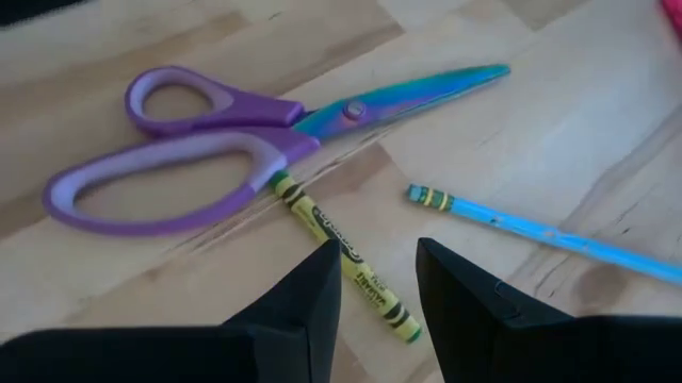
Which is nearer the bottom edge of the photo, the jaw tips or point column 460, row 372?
Point column 460, row 372.
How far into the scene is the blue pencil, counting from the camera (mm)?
157 millimetres.
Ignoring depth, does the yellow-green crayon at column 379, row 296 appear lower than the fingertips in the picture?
Yes.
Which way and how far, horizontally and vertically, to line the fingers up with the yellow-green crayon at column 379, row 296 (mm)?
Right: 3 millimetres, down: 31 millimetres.
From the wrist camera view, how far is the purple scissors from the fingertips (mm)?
86 millimetres.
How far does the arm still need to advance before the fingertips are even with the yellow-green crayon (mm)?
18 millimetres.
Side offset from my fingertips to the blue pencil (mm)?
Right: 80 millimetres.
